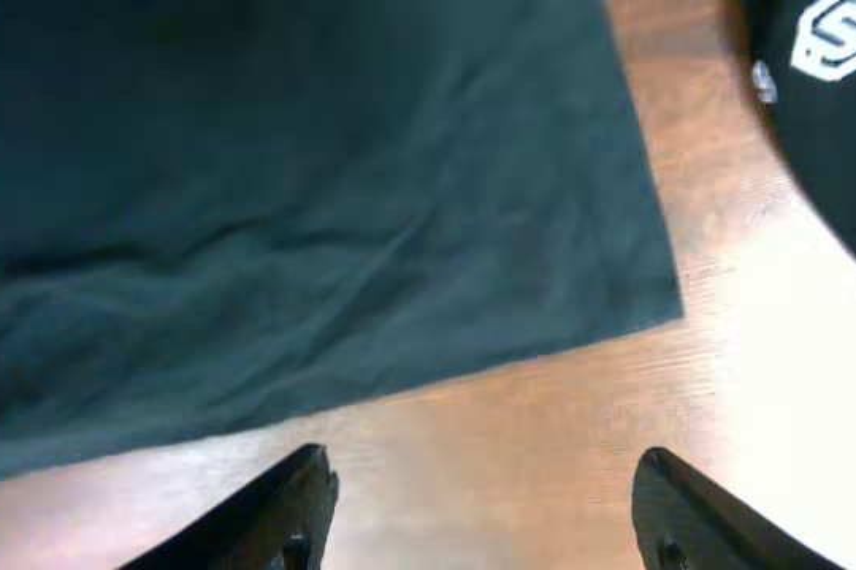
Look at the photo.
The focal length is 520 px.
Q: Please report the distance between the fingertips and the white logo. Answer in a sentence.
A: The white logo is 0.150 m away.
